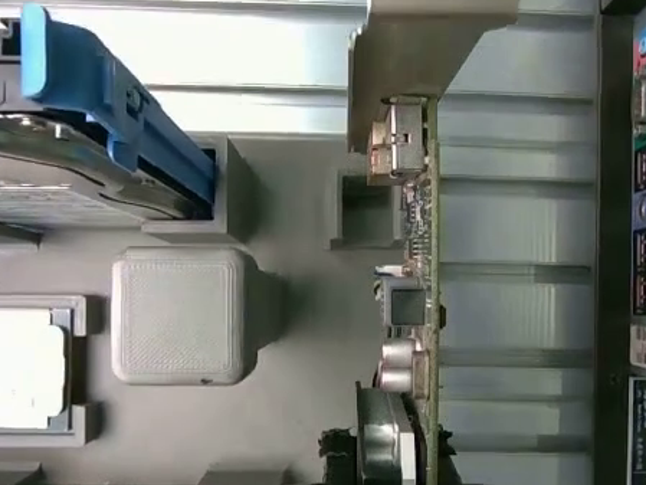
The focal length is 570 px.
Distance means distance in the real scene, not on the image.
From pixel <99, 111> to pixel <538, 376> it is 21.9cm.
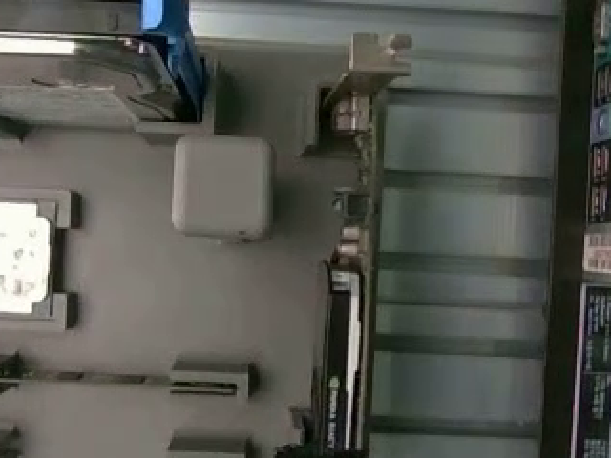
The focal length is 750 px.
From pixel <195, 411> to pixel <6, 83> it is 17.8cm.
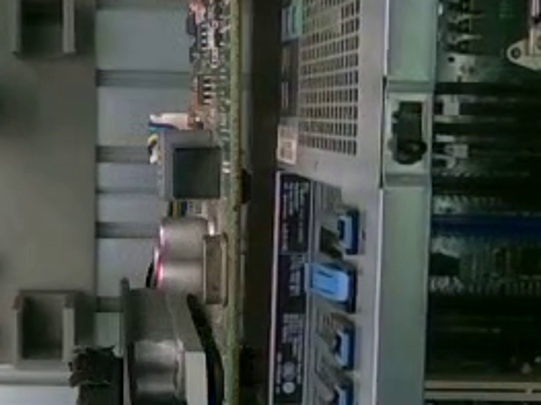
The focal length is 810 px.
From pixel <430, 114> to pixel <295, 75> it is 12.5cm.
